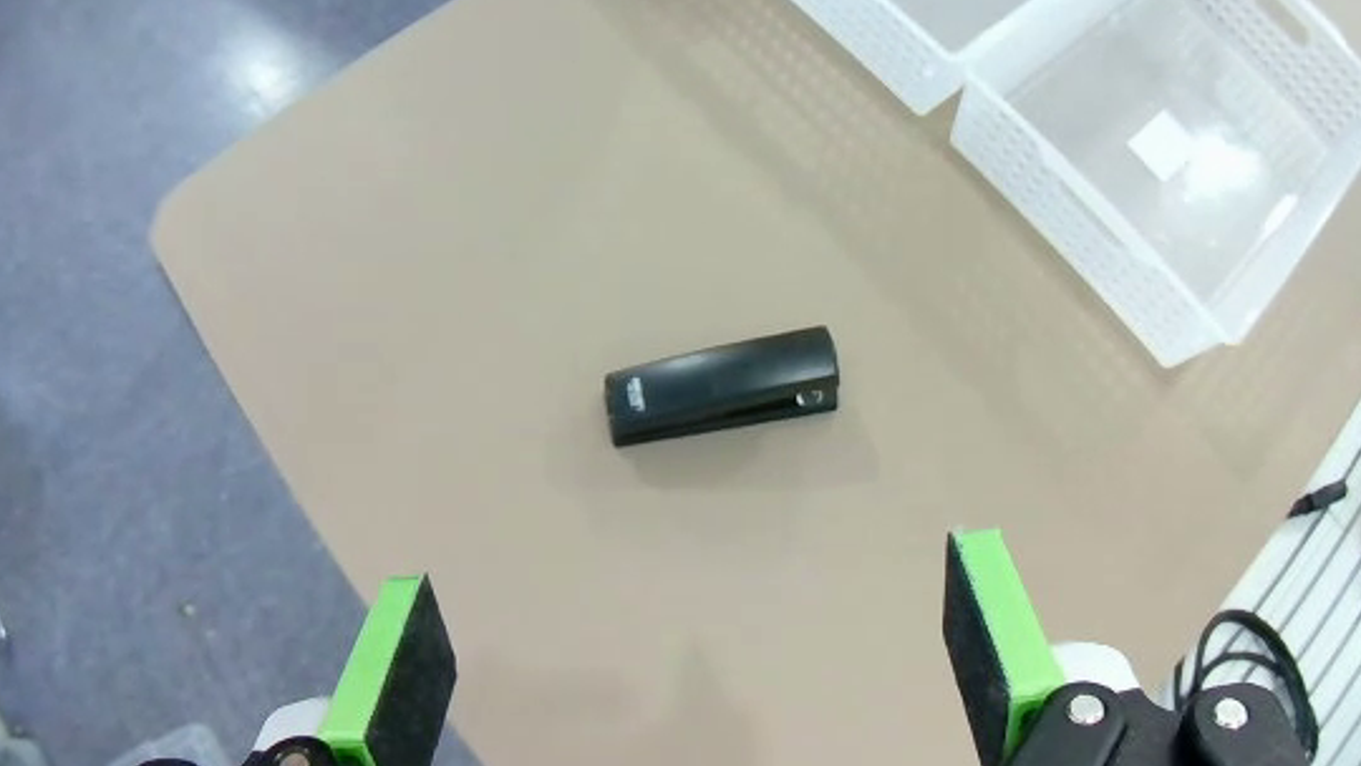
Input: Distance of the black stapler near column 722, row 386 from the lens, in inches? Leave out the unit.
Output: 17.1
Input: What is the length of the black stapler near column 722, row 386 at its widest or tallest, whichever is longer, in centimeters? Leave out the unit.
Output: 11.4
